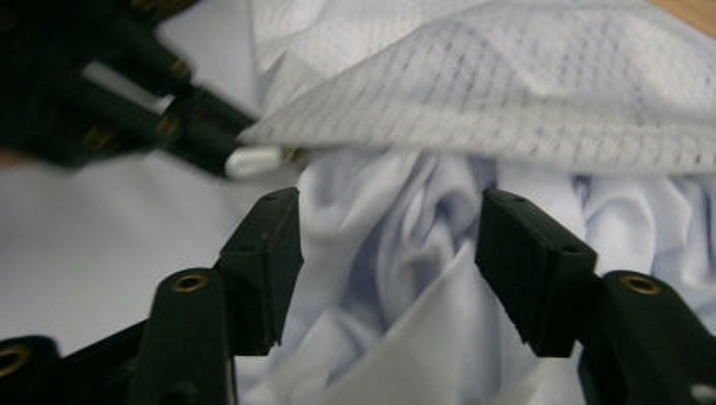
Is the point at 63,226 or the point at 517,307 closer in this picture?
the point at 517,307

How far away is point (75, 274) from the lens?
0.183 m

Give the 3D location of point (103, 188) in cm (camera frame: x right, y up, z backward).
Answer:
(-13.8, 0.8, -19.8)

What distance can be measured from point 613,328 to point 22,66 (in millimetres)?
156

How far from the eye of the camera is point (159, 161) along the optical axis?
0.205 meters

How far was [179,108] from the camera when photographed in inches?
5.32

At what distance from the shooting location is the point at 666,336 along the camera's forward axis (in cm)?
5.5

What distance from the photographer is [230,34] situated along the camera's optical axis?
9.35 inches

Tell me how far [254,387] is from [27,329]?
11.2cm

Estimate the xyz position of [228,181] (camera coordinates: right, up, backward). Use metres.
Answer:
(-0.051, 0.008, -0.146)

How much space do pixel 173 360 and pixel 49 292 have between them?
18.1 cm

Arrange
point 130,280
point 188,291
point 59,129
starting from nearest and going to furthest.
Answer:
1. point 188,291
2. point 59,129
3. point 130,280

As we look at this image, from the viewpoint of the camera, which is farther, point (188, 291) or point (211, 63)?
point (211, 63)

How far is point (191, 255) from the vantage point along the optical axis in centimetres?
18.9

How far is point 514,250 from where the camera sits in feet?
0.276

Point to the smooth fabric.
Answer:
(397,253)

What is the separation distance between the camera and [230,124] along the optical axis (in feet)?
0.459

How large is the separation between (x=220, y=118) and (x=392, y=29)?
6.04 inches
